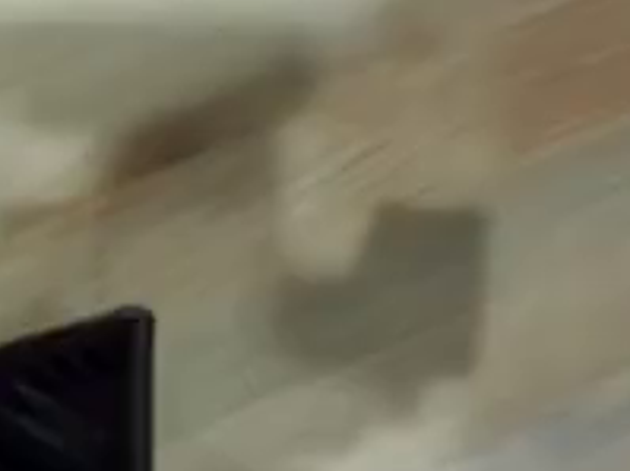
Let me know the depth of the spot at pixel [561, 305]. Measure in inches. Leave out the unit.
17.7
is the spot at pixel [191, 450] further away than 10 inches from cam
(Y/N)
Y.
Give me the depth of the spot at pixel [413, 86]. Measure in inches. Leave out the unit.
16.9
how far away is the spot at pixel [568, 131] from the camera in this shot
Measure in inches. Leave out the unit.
17.5
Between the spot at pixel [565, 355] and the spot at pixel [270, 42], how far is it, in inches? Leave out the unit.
6.4
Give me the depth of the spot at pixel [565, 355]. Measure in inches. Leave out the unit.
17.7
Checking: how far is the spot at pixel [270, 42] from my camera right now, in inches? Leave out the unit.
16.4
